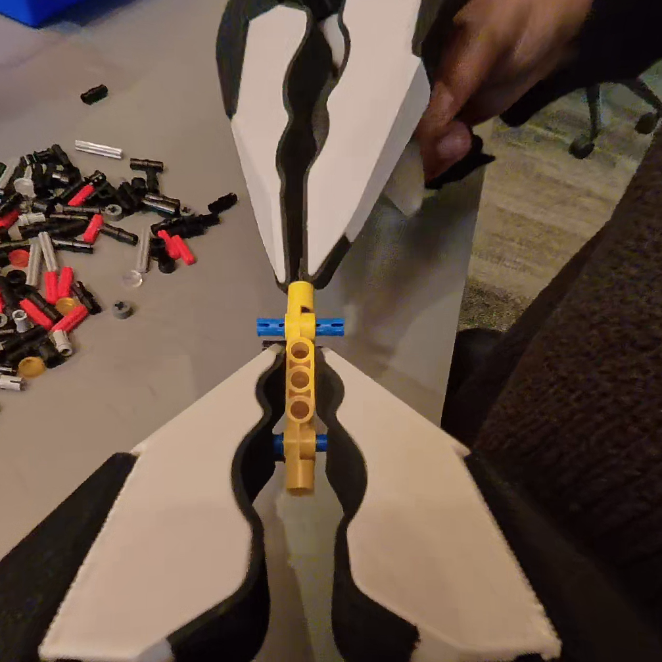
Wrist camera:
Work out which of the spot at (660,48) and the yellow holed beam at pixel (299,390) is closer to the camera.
I'd say the yellow holed beam at pixel (299,390).
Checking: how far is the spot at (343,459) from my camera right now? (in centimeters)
10.0 cm from the camera.
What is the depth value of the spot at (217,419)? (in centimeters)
Maybe 10.1 cm.
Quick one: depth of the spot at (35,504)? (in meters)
About 0.160 m.
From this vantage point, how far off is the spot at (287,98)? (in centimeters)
Its depth is about 17.1 cm.
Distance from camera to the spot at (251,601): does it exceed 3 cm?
Yes.
